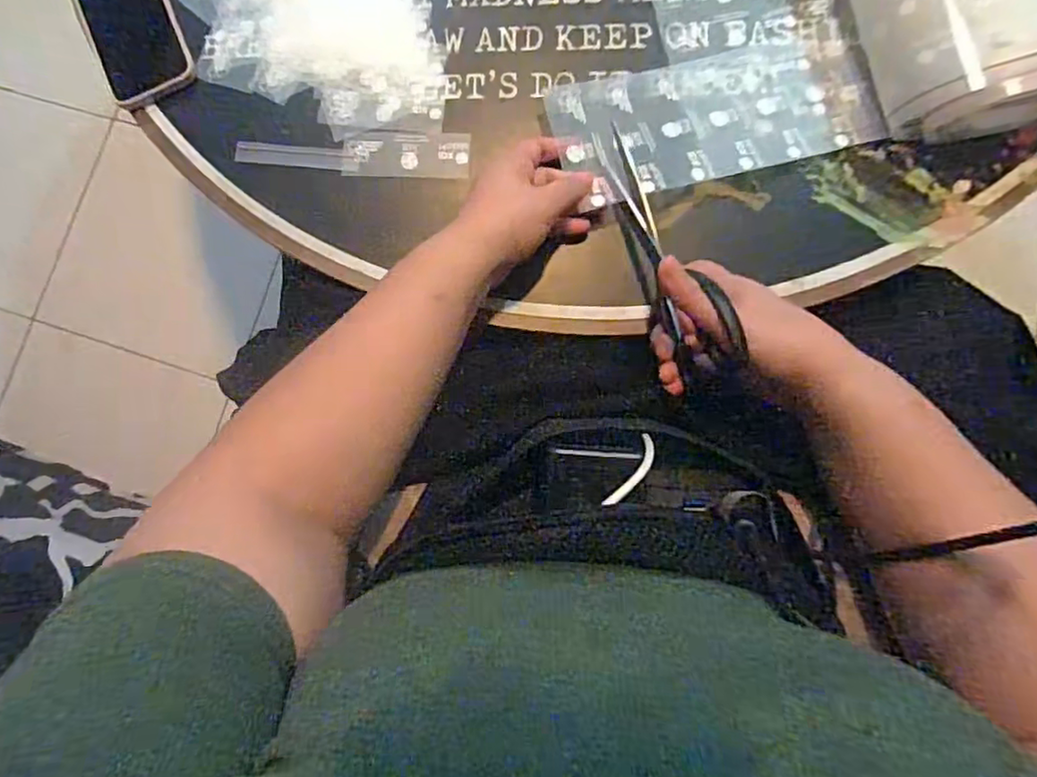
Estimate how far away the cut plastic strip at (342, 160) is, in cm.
49.2
